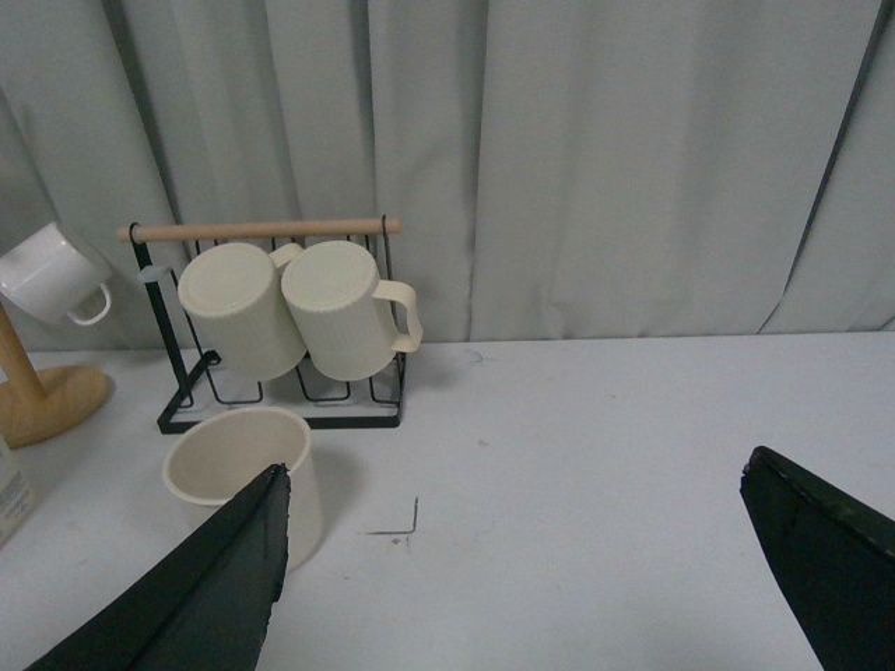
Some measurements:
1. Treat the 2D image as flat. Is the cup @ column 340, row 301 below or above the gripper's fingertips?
above
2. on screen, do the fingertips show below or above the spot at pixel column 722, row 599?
above
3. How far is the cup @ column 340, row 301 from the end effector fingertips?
roughly 13.2 inches
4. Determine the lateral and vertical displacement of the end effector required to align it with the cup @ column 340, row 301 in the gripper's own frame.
3.5 inches left, then 4.5 inches down
